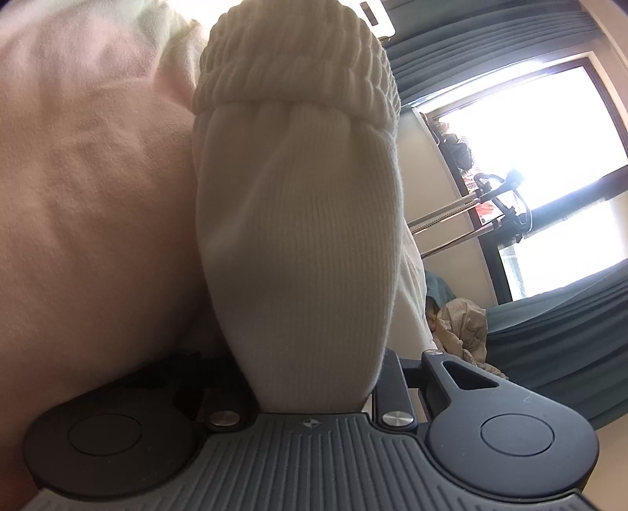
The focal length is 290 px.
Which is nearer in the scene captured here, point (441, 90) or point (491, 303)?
point (441, 90)

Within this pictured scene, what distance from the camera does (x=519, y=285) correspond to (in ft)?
4.68

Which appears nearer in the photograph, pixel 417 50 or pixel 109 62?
pixel 109 62

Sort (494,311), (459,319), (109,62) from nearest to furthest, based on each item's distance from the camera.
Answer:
1. (109,62)
2. (459,319)
3. (494,311)

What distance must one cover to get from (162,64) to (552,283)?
1.96 meters

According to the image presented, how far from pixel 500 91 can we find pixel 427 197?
2.878 ft

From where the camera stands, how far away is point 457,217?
1.43 metres

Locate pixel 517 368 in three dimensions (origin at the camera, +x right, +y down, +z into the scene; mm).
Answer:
(1199, 614, 1315)

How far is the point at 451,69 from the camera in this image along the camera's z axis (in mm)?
1162

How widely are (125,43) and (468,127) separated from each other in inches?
73.11

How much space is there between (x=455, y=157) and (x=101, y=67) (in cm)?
176.0

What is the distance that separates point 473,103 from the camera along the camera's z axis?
138.9 centimetres

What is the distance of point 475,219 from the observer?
143.2 centimetres

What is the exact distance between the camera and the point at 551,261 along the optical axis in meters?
1.32

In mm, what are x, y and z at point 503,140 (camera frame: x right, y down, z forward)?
(1156, -731, 1372)

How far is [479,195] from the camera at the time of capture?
1090 millimetres

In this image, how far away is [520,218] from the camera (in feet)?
3.12

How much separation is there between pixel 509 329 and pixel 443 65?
143.9 cm

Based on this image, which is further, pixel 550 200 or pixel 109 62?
pixel 550 200

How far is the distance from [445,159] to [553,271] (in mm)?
945

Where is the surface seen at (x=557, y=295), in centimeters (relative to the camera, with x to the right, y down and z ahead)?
(131.2, 17.4, 114.1)

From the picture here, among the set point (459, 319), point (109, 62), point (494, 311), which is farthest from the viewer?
point (494, 311)

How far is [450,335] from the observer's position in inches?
43.36
